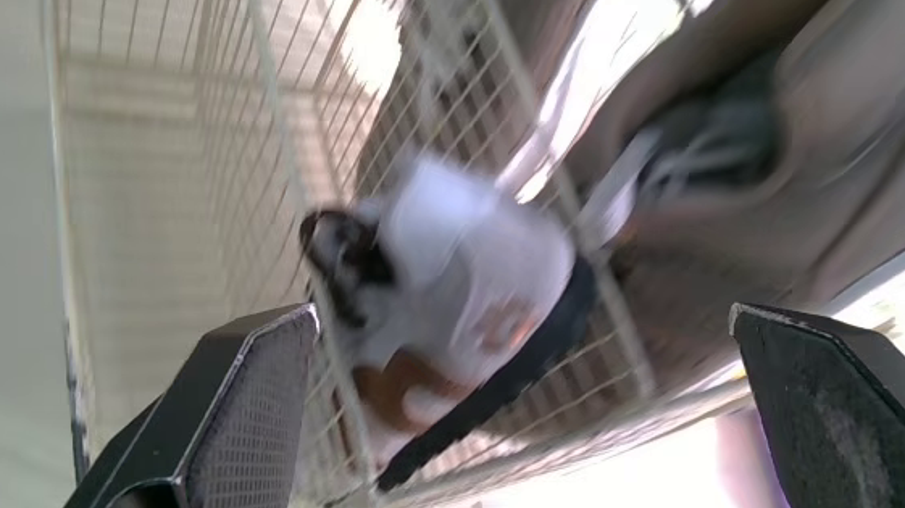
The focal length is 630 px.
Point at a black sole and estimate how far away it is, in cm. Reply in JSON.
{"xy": [563, 329], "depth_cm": 18.4}
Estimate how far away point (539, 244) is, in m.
0.179
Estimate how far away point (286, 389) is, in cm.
8.9
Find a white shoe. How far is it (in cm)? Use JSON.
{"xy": [462, 292], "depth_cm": 17.0}
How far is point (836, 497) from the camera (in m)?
0.076
